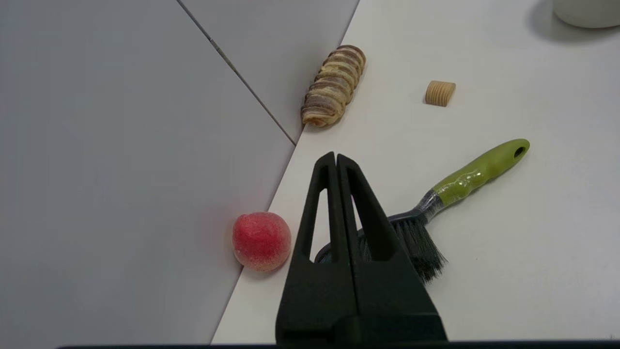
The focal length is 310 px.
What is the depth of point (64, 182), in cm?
24.3
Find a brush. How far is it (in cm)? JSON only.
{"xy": [451, 190], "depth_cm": 33.9}
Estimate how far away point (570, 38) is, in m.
0.396
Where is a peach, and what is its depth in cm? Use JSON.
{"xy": [261, 231], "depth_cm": 36.2}
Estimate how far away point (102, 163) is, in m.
0.264
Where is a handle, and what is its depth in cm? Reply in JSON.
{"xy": [489, 165], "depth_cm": 33.6}
